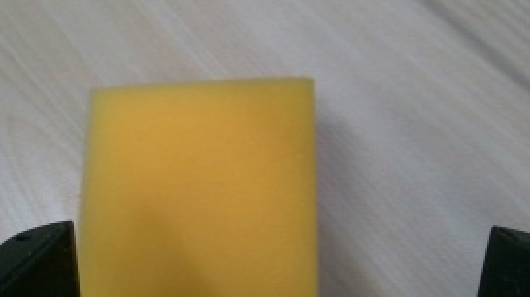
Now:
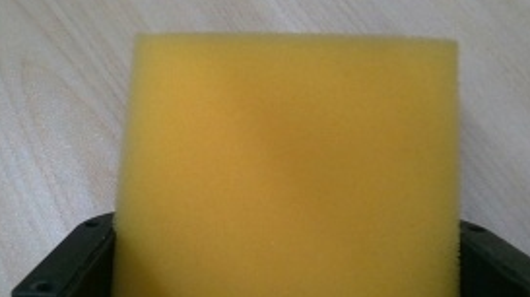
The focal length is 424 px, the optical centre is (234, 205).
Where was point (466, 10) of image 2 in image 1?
[339, 48]
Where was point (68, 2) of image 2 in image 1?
[41, 70]
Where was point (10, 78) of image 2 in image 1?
[0, 131]
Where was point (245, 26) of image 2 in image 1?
[174, 75]
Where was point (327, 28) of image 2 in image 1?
[235, 71]
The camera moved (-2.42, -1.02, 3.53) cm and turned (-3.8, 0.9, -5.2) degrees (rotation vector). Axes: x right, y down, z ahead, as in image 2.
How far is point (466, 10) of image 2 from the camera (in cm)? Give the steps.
Same point in image 1: (339, 48)
Lens distortion: small
Without the rotation = (339, 48) rotated by (3.8, -0.9, 5.2) degrees = (350, 26)
Shift in x = 350 − 466 = -116 px
Pixels from centre = 350 − 234 = 116 px
Depth = (focal length × move right − pixels from centre × move ahead) / shift = (424 × (-2.42) − 116 × 3.53) / (-116) = (-1026.08 − 409.48) / (-116) = -1435.56 / (-116) = 12.4 cm
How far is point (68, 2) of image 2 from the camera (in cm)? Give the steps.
Same point in image 1: (41, 70)
Lens distortion: small
Without the rotation = (41, 70) rotated by (3.8, -0.9, 5.2) degrees = (43, 19)
Shift in x = 43 − 68 = -25 px
Pixels from centre = 43 − 234 = -191 px
Depth = (focal length × move right − pixels from centre × move ahead) / shift = (424 × (-2.42) − (-191) × 3.53) / (-25) = (-1026.08 − (-674.23)) / (-25) = -351.85 / (-25) = 14.1 cm
